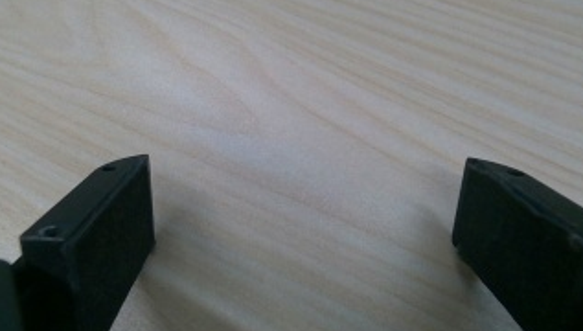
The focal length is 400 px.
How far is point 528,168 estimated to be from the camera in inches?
4.63

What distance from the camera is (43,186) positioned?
0.106m

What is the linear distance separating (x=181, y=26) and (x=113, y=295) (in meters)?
0.098

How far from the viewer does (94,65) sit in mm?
126

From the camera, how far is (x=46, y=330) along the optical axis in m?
0.060

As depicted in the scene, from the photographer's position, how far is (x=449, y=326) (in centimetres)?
9.7

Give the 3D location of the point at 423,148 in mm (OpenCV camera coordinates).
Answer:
(38, -5, 119)

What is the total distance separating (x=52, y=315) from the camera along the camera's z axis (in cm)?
6.0

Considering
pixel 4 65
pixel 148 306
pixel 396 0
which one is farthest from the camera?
pixel 396 0

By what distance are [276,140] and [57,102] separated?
6.9cm

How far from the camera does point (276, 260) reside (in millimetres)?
101

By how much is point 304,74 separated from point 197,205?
2.14 inches

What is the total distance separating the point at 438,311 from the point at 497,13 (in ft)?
0.357

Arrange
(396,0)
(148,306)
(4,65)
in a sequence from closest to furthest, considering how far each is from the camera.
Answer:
(148,306) < (4,65) < (396,0)

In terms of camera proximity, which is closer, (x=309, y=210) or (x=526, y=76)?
(x=309, y=210)

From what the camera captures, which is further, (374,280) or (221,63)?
(221,63)

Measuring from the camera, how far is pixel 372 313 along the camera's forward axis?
9.7 cm

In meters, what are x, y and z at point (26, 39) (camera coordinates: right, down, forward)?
(-0.092, -0.044, 0.130)

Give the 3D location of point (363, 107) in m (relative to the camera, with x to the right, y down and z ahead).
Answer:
(0.022, -0.018, 0.124)

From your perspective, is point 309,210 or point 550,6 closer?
point 309,210

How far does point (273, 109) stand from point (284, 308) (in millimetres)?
57

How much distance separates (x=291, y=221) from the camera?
10.6 cm

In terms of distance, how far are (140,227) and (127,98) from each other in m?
0.057
